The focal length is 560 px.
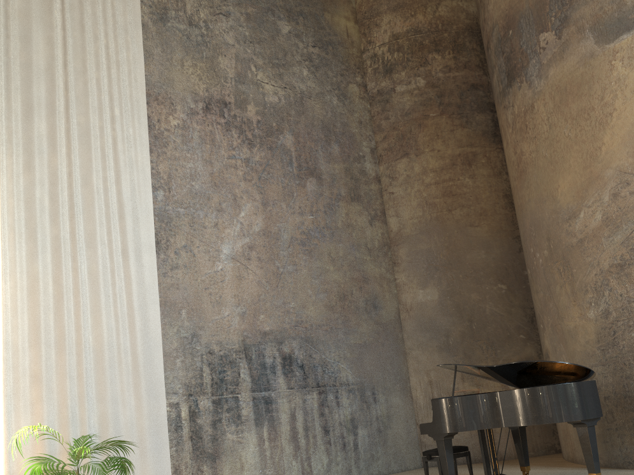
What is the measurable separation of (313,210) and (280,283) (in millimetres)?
1356

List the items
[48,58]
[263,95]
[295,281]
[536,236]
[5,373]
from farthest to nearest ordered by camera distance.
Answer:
1. [263,95]
2. [295,281]
3. [536,236]
4. [48,58]
5. [5,373]

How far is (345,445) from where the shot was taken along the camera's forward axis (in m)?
7.38

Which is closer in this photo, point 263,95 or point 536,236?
point 536,236

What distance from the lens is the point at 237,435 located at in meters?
6.55

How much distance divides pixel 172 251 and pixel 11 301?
1.92 metres

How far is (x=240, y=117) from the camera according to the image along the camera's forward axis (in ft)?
26.9

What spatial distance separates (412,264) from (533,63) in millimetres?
3249

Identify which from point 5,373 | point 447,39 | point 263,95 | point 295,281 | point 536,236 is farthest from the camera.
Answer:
point 447,39

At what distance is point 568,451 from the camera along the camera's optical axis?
6.74m

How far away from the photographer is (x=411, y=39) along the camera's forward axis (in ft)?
32.8

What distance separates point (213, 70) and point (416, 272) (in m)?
4.20

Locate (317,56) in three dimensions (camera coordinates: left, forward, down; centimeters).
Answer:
(-2, 957, -291)

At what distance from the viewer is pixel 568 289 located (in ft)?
21.5

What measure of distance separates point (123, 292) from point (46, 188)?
1357 millimetres

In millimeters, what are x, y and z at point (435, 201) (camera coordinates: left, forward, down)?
(-1891, 9061, -566)

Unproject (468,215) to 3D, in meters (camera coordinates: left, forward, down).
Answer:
(-2.38, 8.92, -0.34)

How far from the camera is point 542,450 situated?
7.79 m

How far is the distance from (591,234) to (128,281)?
204 inches

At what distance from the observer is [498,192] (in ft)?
29.8

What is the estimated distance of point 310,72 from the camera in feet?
30.7

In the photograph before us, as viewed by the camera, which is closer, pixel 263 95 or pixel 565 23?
pixel 565 23

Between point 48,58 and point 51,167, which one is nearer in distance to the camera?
point 51,167
